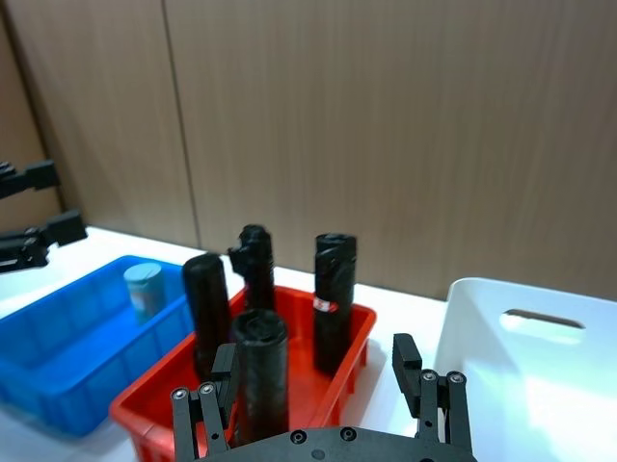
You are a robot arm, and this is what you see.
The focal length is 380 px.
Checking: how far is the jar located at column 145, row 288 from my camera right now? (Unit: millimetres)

503 millimetres

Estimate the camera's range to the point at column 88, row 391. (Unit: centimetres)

36.4 centimetres

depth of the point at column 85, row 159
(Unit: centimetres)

80.1 centimetres

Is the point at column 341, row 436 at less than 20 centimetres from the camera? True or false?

true

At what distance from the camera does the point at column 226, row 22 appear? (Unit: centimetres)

56.5 centimetres

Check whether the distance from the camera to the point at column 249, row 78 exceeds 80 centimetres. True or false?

false

